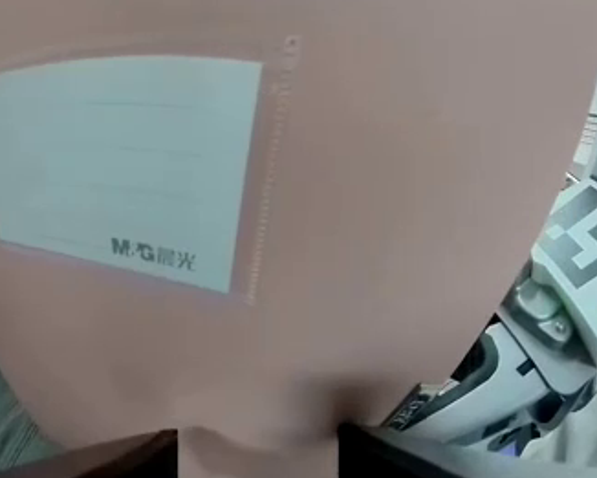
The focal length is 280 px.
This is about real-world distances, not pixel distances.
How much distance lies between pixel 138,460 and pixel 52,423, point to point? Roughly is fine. 19 cm
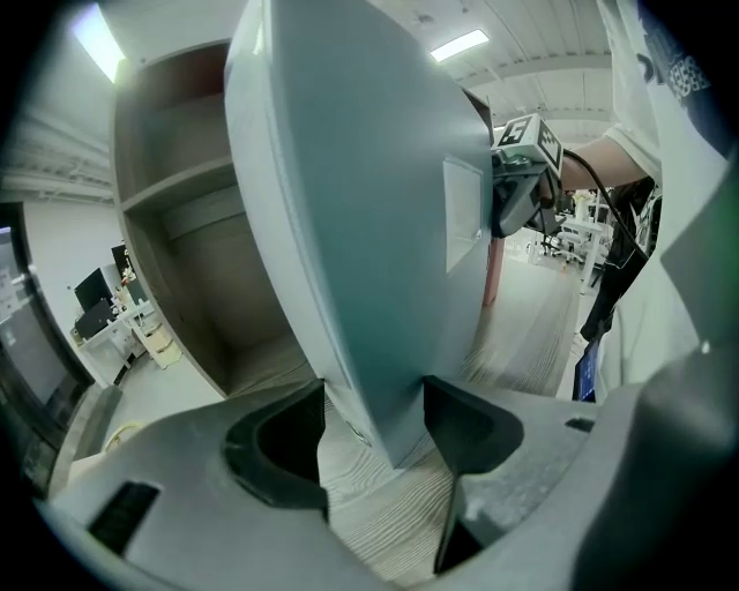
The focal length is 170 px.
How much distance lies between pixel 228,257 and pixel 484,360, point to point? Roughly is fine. 50 cm
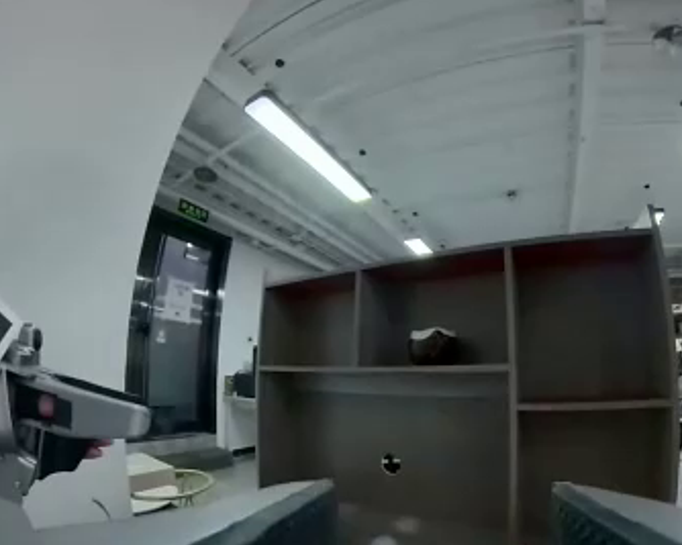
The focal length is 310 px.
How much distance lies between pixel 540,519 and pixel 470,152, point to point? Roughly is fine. 274 cm
